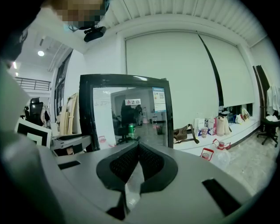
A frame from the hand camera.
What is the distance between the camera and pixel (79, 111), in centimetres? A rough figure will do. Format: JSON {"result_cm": 16}
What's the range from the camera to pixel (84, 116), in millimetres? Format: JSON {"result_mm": 167}
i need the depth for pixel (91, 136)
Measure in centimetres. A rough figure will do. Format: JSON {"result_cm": 17}
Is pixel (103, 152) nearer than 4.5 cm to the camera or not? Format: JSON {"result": false}
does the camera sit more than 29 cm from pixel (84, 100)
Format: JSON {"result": false}
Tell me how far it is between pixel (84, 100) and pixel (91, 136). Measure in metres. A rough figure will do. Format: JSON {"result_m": 0.11}
